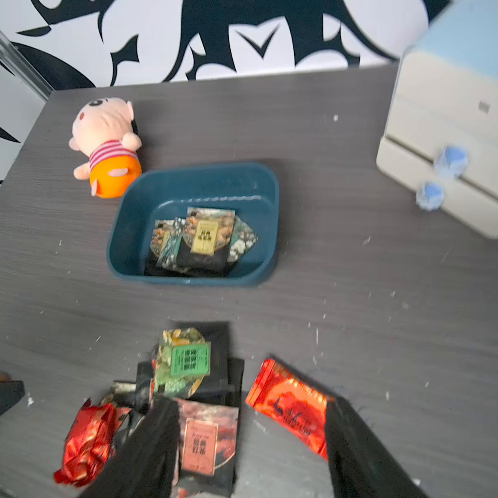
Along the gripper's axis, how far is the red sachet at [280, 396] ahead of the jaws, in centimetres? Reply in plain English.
The fingertips would come level with the red sachet at [280, 396] after a forward move of 15.5 cm.
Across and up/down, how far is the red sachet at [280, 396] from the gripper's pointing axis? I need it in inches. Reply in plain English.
Aligning the claw with the red sachet at [280, 396] in gripper coordinates takes 0.8 in right and 7.7 in down.
